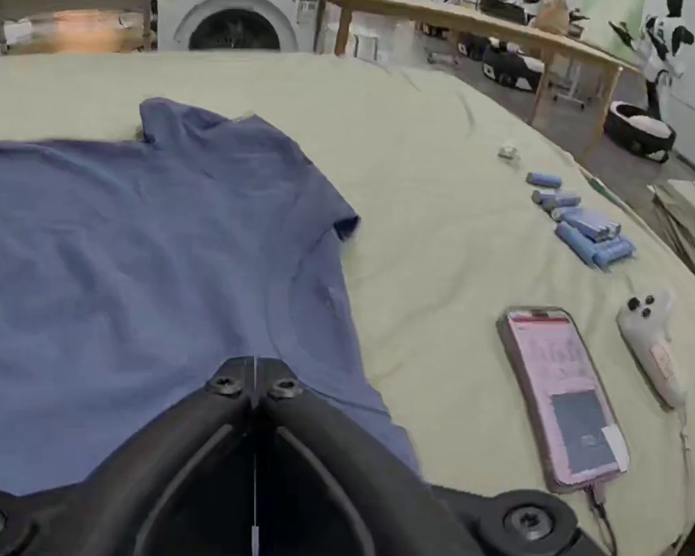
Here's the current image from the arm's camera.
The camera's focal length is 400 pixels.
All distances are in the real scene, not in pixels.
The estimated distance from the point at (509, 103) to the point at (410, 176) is 335.7 cm.
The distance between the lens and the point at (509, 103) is 320.1 cm.
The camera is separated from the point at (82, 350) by 21.4 cm.
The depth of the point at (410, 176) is 48.9 cm.
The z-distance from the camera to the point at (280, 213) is 35.5 cm.
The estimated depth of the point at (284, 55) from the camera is 86.2 cm.
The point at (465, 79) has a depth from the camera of 359.4 cm.
